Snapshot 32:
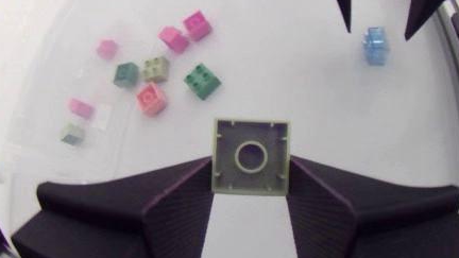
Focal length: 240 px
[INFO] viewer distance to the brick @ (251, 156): 3.8 inches.
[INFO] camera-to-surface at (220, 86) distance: 11.3 inches.
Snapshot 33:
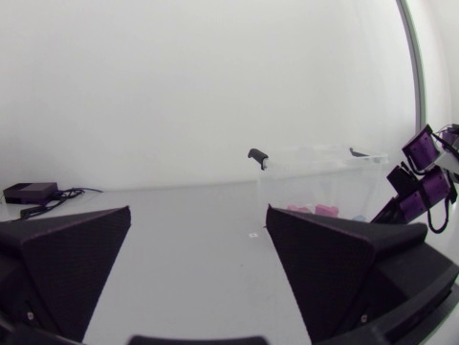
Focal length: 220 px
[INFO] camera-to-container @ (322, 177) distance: 14.0 inches.
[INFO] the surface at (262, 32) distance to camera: 28.1 inches.
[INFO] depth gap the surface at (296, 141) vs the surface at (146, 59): 7.8 inches.
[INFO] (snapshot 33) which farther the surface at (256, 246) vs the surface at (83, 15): The surface at (83, 15).
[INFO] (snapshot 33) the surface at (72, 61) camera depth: 23.0 inches.
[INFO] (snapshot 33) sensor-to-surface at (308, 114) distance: 32.9 inches.
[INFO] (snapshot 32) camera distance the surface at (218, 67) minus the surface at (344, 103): 2.6 inches.
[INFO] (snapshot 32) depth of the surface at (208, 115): 11.1 inches.
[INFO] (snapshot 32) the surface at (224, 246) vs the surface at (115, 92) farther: The surface at (115, 92).
